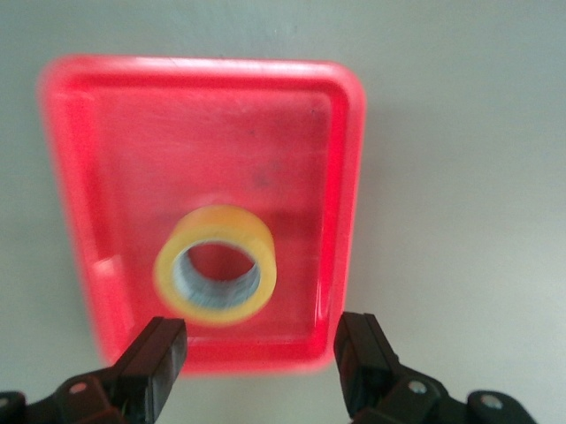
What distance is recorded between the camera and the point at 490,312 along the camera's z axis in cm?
42.3

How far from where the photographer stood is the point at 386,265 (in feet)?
1.268

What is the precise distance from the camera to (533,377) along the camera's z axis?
47.3 cm

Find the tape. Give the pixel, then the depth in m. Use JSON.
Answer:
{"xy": [220, 225], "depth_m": 0.308}

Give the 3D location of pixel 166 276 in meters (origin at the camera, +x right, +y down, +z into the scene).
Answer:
(-0.111, 0.059, 0.319)

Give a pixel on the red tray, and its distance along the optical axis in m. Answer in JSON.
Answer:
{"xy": [132, 140], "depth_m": 0.314}

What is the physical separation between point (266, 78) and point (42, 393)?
0.469 meters

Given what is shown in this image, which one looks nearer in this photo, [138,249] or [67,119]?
[67,119]

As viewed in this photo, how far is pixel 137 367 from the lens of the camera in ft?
0.402

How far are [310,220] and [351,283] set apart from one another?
0.316 feet

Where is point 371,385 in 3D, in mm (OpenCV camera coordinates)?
(33, 65, 128)

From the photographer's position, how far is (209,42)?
289 millimetres

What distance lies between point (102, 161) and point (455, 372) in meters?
0.502

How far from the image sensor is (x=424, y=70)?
0.309 metres

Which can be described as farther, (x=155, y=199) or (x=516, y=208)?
(x=516, y=208)

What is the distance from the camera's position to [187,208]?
1.128 feet

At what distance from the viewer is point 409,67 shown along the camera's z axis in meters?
0.307

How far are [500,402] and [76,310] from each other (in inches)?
16.39
